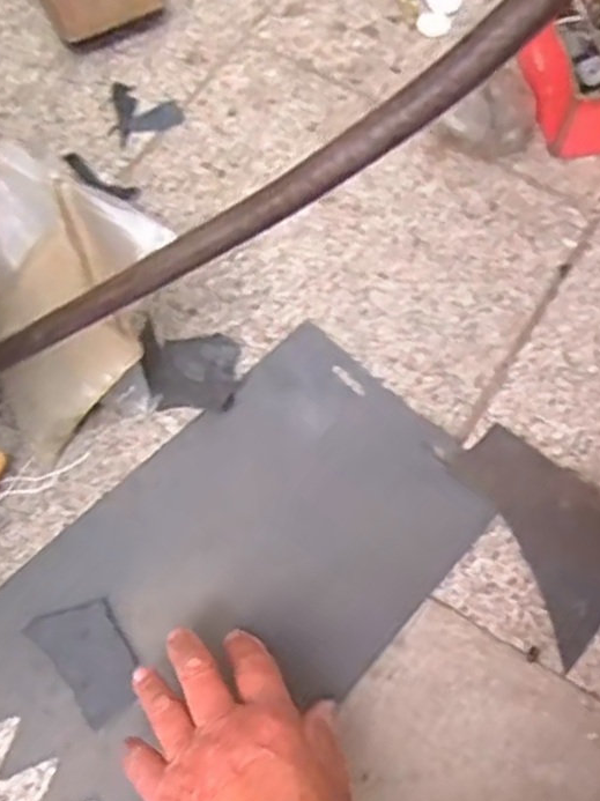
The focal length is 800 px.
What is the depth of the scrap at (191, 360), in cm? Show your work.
Edges: (141, 363), (238, 363)
Real size ≈ 6.3 cm
Size in pixels = 238 - 141 = 97 px
Depth = focal length * real size / size in pixels = 800 * 6.3 / 97 = 52.0 cm
